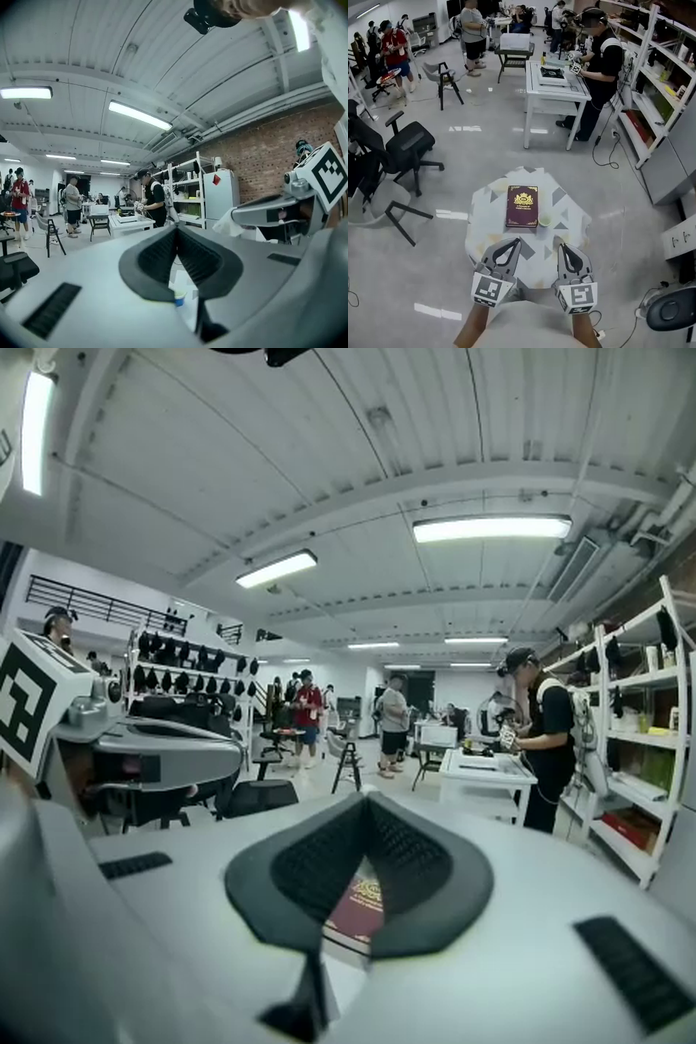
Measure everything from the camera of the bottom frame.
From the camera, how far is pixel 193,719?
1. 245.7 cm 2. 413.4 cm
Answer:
1
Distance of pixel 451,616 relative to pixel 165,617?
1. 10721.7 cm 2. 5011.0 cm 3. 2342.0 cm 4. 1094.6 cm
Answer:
4
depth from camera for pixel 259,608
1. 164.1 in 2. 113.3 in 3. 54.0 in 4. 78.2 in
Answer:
1
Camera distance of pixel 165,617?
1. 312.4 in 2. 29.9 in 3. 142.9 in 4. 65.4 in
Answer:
1
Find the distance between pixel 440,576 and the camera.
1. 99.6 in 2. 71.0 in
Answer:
1
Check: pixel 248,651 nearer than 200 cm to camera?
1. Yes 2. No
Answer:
2
